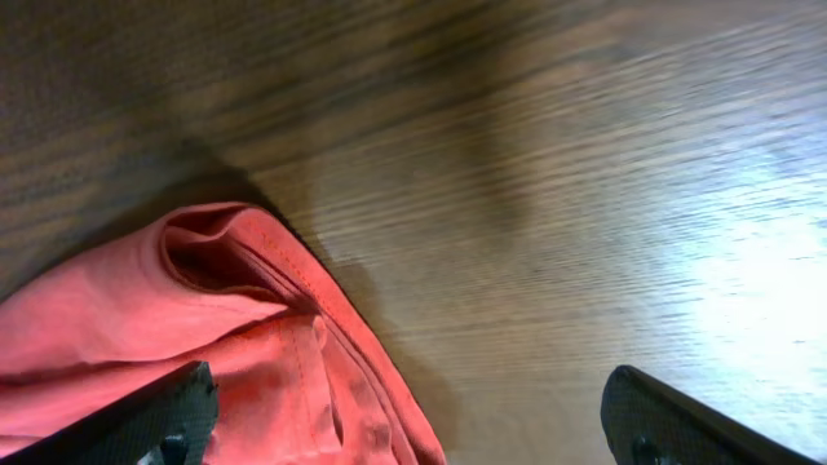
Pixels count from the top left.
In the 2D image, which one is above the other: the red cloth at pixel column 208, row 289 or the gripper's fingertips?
The red cloth at pixel column 208, row 289 appears above the gripper's fingertips in the 2D image.
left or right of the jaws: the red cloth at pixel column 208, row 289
Left for the red cloth at pixel column 208, row 289.
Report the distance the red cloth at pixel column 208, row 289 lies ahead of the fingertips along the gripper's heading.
About 4 centimetres.
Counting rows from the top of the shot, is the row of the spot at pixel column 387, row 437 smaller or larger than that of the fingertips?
The row number is larger for the spot at pixel column 387, row 437.
